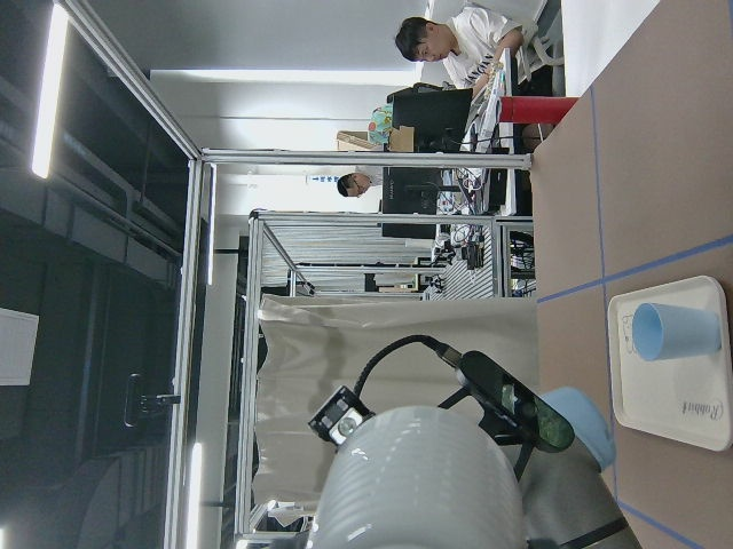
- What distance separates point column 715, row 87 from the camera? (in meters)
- Close to 0.683m.
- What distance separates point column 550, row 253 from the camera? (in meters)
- Close to 1.298m.
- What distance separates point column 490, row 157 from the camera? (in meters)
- Close to 1.438m.
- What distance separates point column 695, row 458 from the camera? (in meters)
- Close to 0.714m.
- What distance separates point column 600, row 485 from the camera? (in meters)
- Close to 0.399m.
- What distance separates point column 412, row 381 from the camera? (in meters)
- Close to 1.937m.
